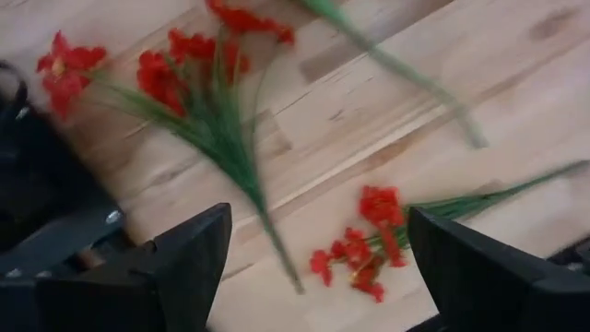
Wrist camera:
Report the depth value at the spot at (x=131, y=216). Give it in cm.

27.7cm

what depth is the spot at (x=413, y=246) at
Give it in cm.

10.3cm

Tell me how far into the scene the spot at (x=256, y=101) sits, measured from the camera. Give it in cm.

26.0cm

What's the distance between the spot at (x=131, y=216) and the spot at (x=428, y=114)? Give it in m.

0.296m

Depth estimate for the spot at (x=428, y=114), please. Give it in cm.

28.4cm

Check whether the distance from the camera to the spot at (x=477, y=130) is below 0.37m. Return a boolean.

True

